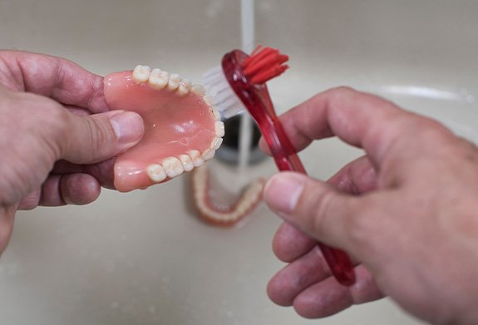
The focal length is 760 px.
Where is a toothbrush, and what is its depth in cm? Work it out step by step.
Position in the image: (258, 103)
Edges: (230, 51), (350, 284)
Apparent size = sqrt((350 - 230)**2 + (284 - 51)**2) = 262 px
True size ~ 13.5 cm
Distance = focal length * true size / apparent size = 760 * 13.5 / 262 = 39.2 cm
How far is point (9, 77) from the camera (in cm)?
40.2
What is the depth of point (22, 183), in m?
0.351
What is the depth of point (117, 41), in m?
0.585
